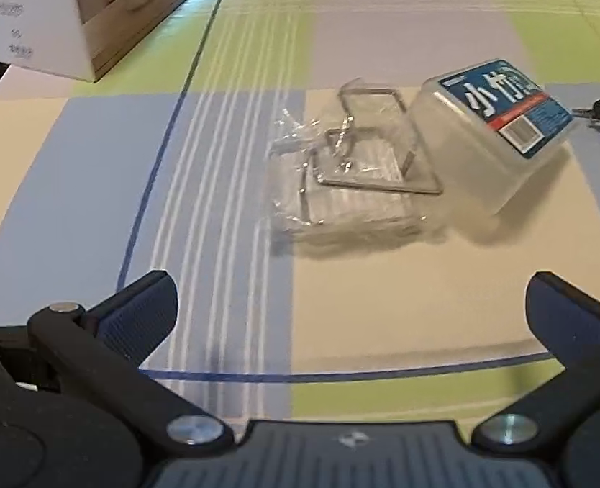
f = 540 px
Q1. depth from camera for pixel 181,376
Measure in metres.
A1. 0.194 meters

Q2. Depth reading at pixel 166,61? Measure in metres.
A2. 0.321 meters

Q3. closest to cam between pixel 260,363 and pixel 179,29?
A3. pixel 260,363

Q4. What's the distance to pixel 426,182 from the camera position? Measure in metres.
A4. 0.215 meters

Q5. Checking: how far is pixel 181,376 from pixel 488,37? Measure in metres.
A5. 0.288 meters

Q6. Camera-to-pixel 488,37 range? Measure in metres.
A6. 0.328 meters

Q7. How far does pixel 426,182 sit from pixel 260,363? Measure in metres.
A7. 0.098 meters

